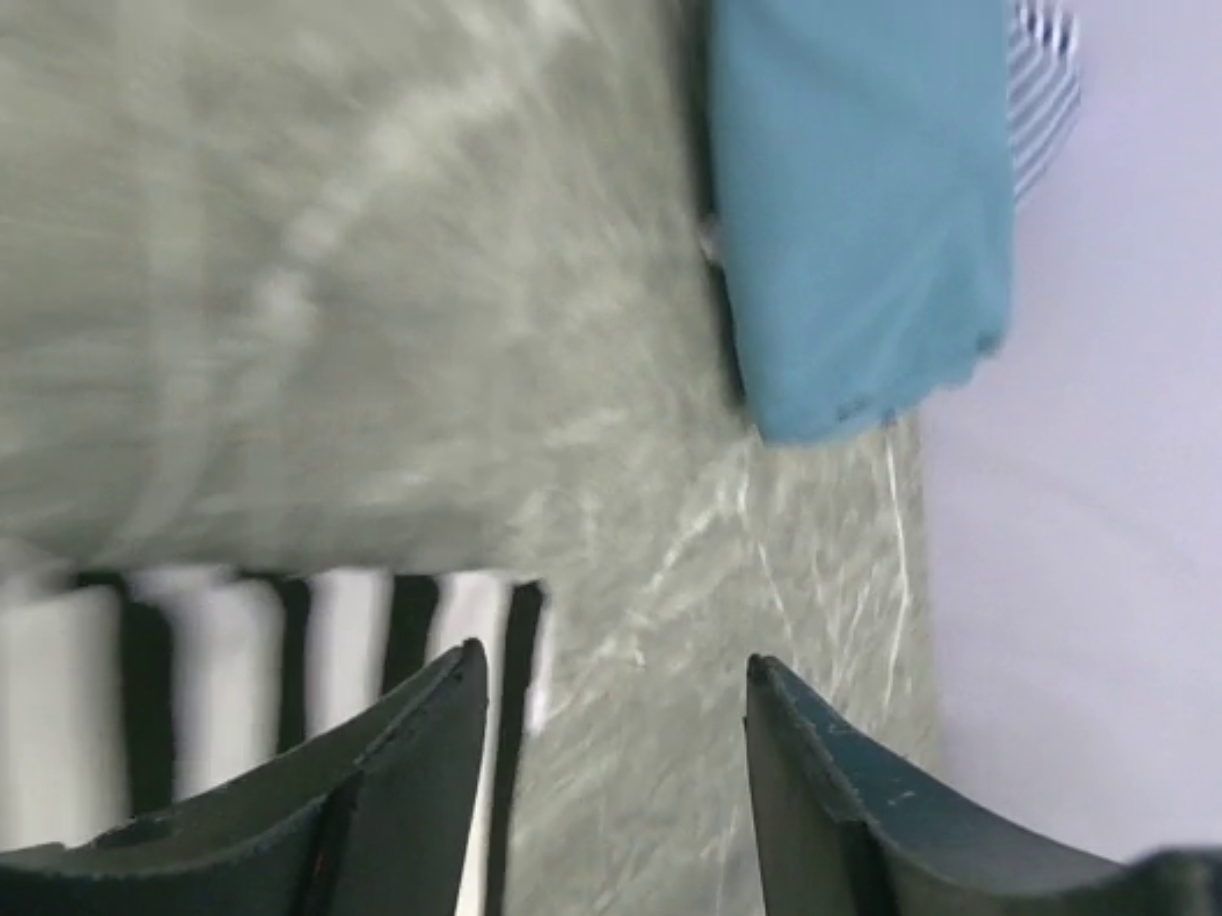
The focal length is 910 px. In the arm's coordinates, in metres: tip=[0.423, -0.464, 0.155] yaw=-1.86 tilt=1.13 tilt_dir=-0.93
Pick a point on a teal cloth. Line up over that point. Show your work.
Teal cloth: pixel (856, 110)
Spot straight below the gripper: (288, 615)
Error right in the image ~ 0.198 m
Error up in the image ~ 0.169 m
Image right, in the arm's axes = (cos(yaw), sin(yaw)) = (cos(-1.86), sin(-1.86)) = (-0.285, -0.958)
Image up, in the arm's axes = (-sin(yaw), cos(yaw)) = (0.958, -0.285)
Move = error right * image right + error up * image up = 0.198 * (-0.285, -0.958) + 0.169 * (0.958, -0.285) = (0.105, -0.238) m
New position = tip + move = (0.423, -0.464) + (0.105, -0.238) = (0.528, -0.702) m
Length of the move = sqrt(0.105**2 + (-0.238)**2) = 0.260 m
Lined up before moving (within 0.02 m)? 0.260 >= 0.02, so no
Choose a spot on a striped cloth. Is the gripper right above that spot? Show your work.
Striped cloth: pixel (198, 662)
Spot straight below the gripper: (288, 615)
Error right in the image ~ -0.024 m
Error up in the image ~ -0.008 m
Image right, in the arm's axes = (cos(yaw), sin(yaw)) = (cos(-1.86), sin(-1.86)) = (-0.285, -0.958)
Image up, in the arm's axes = (-sin(yaw), cos(yaw)) = (0.958, -0.285)
Move = error right * image right + error up * image up = -0.024 * (-0.285, -0.958) + (-0.008) * (0.958, -0.285) = (-0.001, 0.025) m
New position = tip + move = (0.423, -0.464) + (-0.001, 0.025) = (0.422, -0.439) m
Length of the move = sqrt((-0.001)**2 + 0.025**2) = 0.025 m
Lined up (within 0.02 m)? 0.025 >= 0.02, so no
